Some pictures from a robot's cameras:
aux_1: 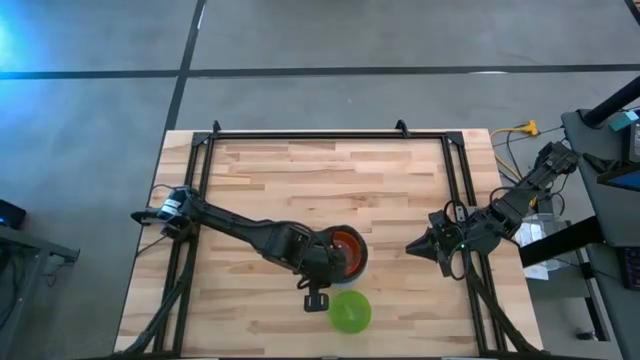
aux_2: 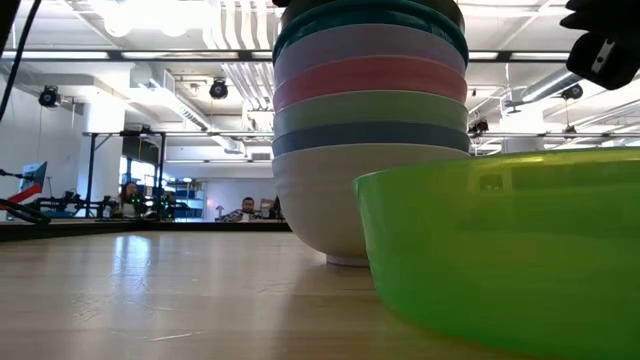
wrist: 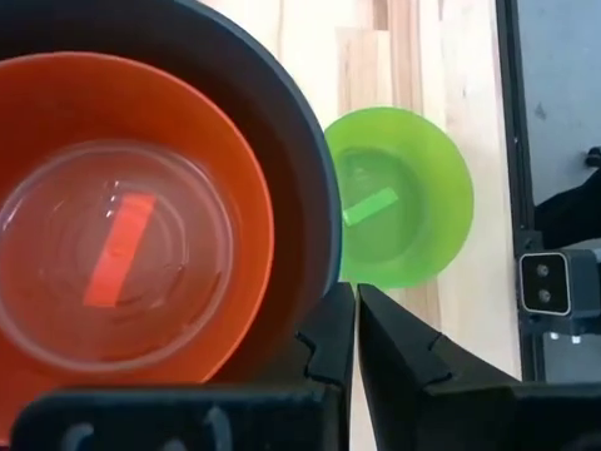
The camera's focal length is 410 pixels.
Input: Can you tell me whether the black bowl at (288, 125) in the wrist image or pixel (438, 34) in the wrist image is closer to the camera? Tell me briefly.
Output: The black bowl at (288, 125) in the wrist image is closer.
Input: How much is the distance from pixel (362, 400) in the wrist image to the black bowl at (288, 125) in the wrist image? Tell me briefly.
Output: My estimate is 228 millimeters.
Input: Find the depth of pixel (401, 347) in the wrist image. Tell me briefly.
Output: Close to 67 millimeters.
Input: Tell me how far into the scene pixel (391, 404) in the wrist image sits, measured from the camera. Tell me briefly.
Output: 70 millimeters.
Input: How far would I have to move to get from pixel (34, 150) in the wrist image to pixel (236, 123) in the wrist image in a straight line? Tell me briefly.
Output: Straight line: 77 millimeters.
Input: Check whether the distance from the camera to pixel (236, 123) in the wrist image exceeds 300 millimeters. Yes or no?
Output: No.
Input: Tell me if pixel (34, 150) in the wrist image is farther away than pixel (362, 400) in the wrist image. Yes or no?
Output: No.
